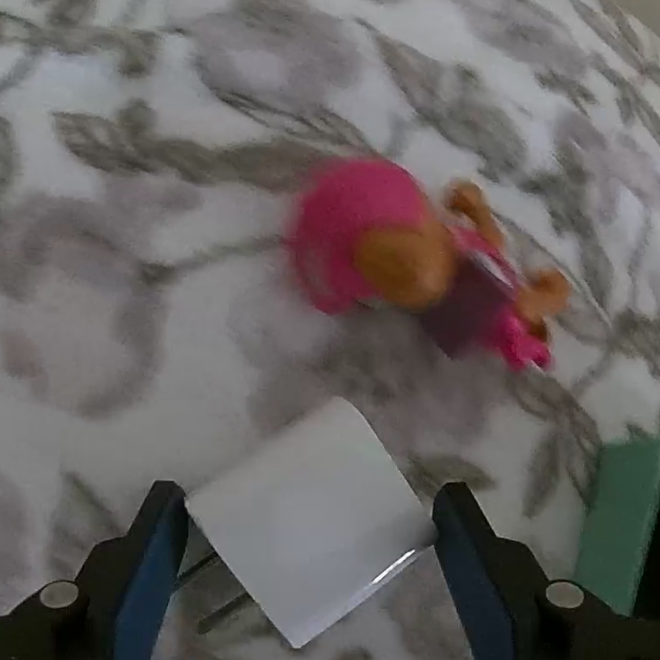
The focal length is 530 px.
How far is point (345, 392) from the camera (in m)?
0.140
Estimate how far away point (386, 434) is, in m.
0.141
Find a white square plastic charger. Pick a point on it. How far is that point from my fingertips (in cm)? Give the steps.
Where the fingertips would meet: pixel (305, 495), depth ~ 13.1 cm
White square plastic charger: pixel (309, 524), depth ~ 10.2 cm
Forward = object depth - fingertip depth = 10.2 - 13.1 = -2.9 cm
Right of the fingertips ~ 0.1 cm
Down from the fingertips ~ -0.1 cm
Total distance = sqrt(forward**2 + right**2 + down**2) = sqrt((-2.9)**2 + 0.1**2 + (-0.1)**2) = 2.9 cm
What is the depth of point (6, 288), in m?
0.122
